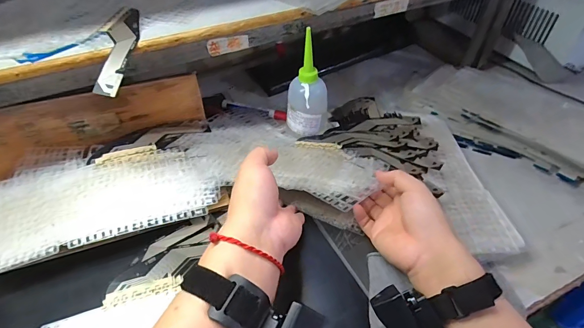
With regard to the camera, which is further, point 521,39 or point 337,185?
point 521,39

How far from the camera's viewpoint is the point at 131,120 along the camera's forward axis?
496mm

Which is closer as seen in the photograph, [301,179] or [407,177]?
[407,177]

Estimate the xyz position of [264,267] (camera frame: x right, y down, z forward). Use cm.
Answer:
(-2.2, 8.3, 27.4)

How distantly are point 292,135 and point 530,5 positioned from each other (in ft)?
1.786

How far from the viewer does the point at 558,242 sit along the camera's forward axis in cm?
44.2

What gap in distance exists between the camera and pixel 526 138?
20.88 inches

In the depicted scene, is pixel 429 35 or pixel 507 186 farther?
pixel 429 35

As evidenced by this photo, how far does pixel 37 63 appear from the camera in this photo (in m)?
0.347

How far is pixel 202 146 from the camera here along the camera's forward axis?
0.479 metres

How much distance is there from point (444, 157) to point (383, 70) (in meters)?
0.299

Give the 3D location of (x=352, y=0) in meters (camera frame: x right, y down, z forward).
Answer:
(0.080, -0.215, 0.450)

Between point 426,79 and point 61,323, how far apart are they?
0.666 m

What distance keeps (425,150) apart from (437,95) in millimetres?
198

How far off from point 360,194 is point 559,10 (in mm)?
568

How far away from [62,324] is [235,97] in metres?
0.447

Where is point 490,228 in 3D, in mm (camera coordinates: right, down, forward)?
(235, 77, 406)

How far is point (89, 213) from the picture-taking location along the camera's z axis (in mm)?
396

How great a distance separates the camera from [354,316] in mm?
364

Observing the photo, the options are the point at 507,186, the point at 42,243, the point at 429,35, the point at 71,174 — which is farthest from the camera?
the point at 429,35

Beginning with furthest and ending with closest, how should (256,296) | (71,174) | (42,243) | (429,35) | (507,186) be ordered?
(429,35) > (507,186) > (71,174) > (42,243) > (256,296)

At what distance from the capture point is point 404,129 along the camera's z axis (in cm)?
51.0

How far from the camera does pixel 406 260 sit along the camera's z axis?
1.144 ft
